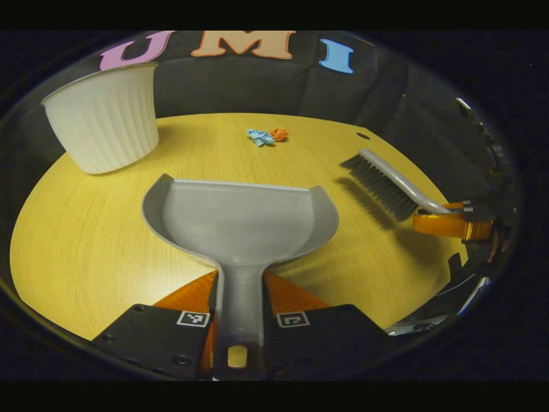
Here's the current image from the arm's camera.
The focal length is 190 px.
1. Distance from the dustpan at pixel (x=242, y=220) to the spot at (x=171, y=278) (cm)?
Straight line: 11.0 centimeters.
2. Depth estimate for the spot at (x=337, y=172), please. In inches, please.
Its depth is about 14.3 inches.
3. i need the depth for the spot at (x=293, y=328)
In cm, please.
Roughly 6.8 centimeters.
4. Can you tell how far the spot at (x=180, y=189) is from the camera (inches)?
About 8.5 inches.
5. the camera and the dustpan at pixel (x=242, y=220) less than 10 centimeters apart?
no
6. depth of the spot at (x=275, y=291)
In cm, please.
Estimated at 11.0 centimeters.
